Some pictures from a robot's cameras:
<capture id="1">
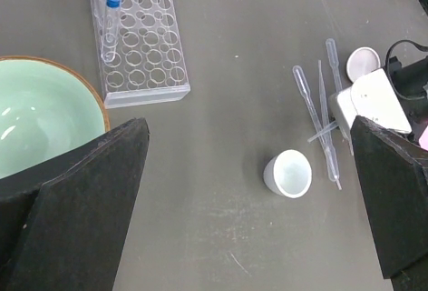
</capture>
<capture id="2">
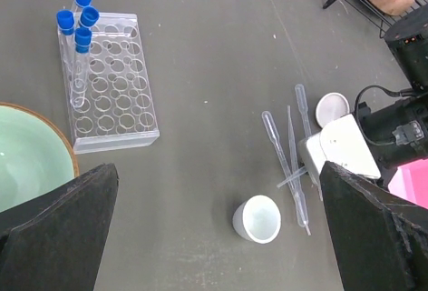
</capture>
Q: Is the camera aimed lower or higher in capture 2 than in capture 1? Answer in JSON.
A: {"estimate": "higher"}
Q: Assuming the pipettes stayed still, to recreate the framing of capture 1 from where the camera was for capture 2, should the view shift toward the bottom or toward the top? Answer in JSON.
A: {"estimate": "toward the bottom"}
